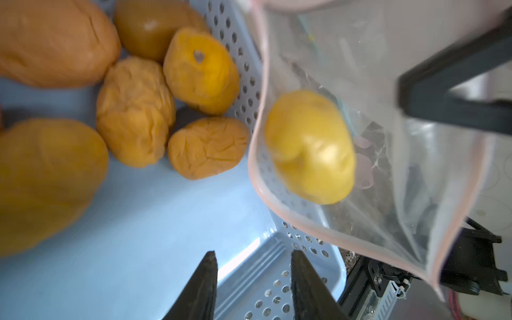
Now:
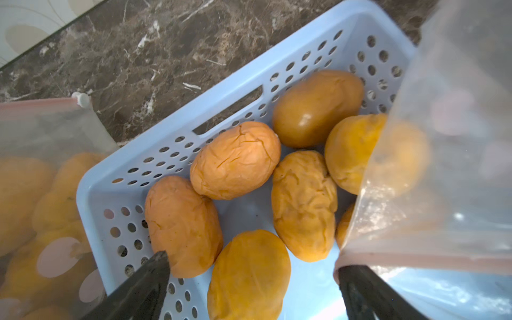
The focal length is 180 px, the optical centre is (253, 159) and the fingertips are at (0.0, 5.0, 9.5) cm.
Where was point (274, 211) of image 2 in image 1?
[98, 107]
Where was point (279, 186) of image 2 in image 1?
[110, 84]
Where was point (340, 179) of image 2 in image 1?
[171, 79]
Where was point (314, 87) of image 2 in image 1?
[164, 1]
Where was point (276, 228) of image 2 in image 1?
[98, 126]
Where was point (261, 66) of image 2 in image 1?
out of view
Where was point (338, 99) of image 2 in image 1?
[183, 21]
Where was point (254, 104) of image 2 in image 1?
out of view
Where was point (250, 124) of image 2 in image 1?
out of view
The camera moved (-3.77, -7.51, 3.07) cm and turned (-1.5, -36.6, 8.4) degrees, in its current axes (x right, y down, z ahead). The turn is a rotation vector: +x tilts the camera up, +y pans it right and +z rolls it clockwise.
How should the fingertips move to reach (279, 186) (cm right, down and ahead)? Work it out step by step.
Same point in image 1: (110, 84)
Lens distortion: small
Without the rotation = (110, 84) rotated by (1.5, 36.6, -8.4) degrees = (239, 106)
Shift in y = 106 - 186 = -80 px
Pixels from centre = 106 - 159 = -53 px
Depth = (focal length · move down - pixels from centre · move ahead) / shift = (180 · (-7.51) - (-53) · 3.07) / (-80) = (-1351.8 - (-162.71)) / (-80) = -1189.09 / (-80) = 14.9 cm
Right of the camera = (x - centre x) · depth / focal length = (279 - 253) · 14.9 / 180 = 2.2 cm
Down from the camera = (y - centre y) · depth / focal length = (186 - 159) · 14.9 / 180 = 2.2 cm
Offset = (right, down, depth) - fingertips = (2.2, 2.2, 14.9) - (0.0, 5.0, 9.5) = (2.2, -2.8, 5.4) cm
Is that point where the fingertips would close? no
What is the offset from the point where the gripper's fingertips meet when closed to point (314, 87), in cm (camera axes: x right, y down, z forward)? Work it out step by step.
Same point in image 1: (164, 1)
Lens distortion: small, but non-square pixels can throw off triangulation
Estimated depth ≈ 14.7 cm
Right of the camera ≈ 5.0 cm
Down from the camera ≈ -5.5 cm
Offset = (right, down, depth) - fingertips = (5.0, -5.5, 14.7) - (0.0, 5.0, 9.5) = (5.0, -10.5, 5.2) cm
Is that point where the fingertips would close? no
